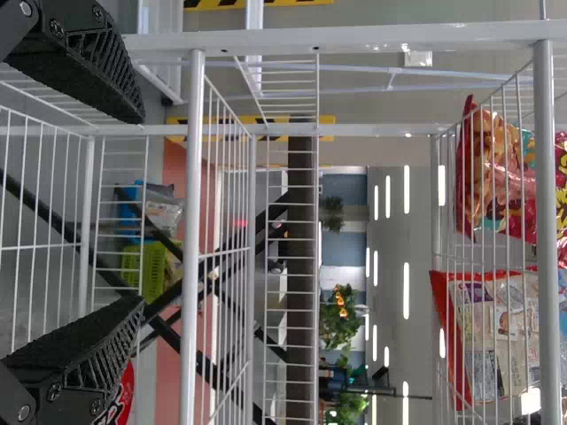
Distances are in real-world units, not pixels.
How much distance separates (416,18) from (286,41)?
1.597 meters

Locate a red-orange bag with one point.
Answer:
(496, 169)

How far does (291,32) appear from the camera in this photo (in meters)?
0.260

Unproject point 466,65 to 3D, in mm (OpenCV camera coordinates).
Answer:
(799, -624, 1501)

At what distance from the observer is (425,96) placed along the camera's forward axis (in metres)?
1.510

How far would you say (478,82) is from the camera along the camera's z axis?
1483 millimetres

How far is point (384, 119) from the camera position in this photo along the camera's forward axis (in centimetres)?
152.2

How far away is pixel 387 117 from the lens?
152.1cm

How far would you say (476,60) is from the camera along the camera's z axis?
149.7cm

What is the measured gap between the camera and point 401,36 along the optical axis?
251mm

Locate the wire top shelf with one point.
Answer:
[548,222]

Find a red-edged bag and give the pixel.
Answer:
(496, 328)

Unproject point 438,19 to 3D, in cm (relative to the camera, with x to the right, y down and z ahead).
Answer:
(69.1, -84.8, 153.4)

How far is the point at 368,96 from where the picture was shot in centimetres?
153.7
